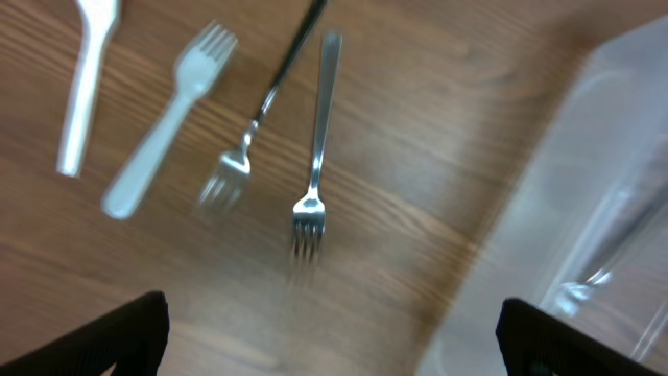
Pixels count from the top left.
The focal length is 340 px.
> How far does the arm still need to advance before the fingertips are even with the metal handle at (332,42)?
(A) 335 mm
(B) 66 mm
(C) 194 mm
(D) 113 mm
(C) 194 mm
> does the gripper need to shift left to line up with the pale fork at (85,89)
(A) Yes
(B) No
(A) Yes
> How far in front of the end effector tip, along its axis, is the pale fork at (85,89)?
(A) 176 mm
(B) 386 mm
(A) 176 mm
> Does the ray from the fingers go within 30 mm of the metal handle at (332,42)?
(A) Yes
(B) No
(B) No
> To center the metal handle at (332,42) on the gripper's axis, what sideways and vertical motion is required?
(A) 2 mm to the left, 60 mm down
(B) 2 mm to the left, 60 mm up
(B) 2 mm to the left, 60 mm up
